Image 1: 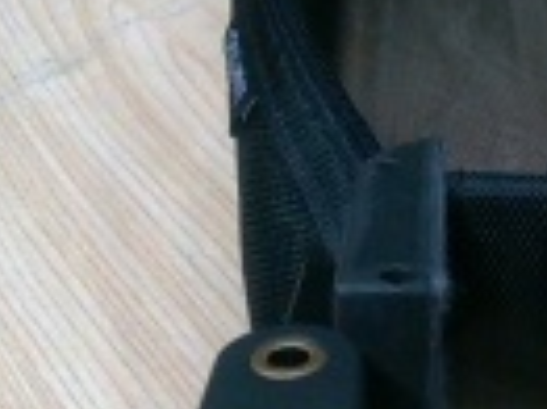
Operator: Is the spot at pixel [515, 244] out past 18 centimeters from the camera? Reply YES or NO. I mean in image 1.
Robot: NO.
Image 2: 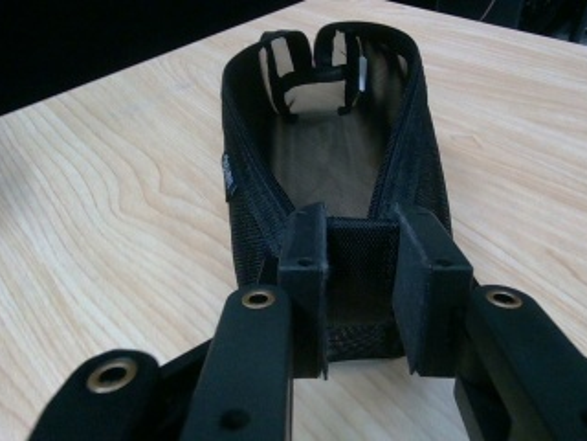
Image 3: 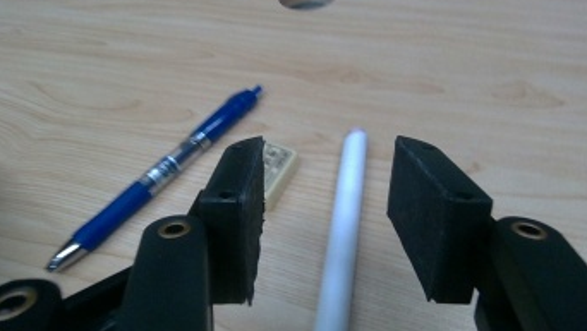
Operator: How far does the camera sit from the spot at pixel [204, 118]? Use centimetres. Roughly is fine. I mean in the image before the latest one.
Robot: 31
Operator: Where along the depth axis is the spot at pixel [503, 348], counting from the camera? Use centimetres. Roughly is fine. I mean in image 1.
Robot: 10
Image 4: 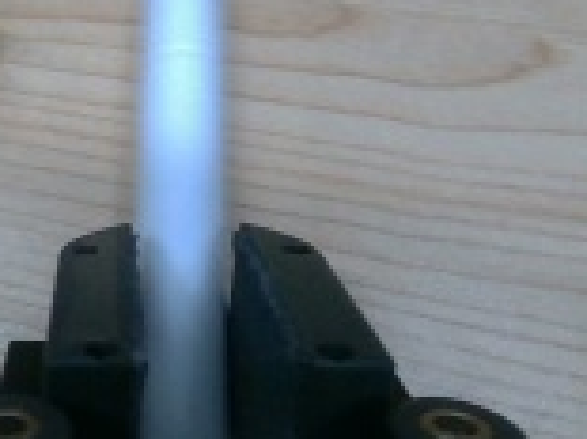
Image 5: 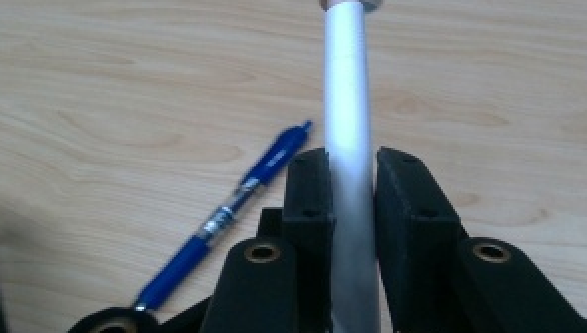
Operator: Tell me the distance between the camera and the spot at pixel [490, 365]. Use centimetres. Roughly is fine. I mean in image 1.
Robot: 10
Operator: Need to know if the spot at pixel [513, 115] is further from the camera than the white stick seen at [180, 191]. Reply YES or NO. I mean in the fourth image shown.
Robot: YES.
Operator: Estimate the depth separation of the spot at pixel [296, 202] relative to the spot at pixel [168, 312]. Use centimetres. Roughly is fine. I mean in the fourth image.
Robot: 3
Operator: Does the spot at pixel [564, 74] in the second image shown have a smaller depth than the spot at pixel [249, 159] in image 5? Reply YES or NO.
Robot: NO.
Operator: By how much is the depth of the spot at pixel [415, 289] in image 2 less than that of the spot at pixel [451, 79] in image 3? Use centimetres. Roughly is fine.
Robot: 16
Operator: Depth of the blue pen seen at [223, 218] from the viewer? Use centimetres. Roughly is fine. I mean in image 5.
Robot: 22
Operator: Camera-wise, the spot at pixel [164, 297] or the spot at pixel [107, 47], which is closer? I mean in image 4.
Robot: spot at pixel [164, 297]
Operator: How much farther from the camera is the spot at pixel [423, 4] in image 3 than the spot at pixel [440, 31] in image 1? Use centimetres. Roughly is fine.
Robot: 6
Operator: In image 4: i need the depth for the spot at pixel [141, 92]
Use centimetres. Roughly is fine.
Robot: 12
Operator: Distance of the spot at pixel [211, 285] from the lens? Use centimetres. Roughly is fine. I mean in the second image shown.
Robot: 19
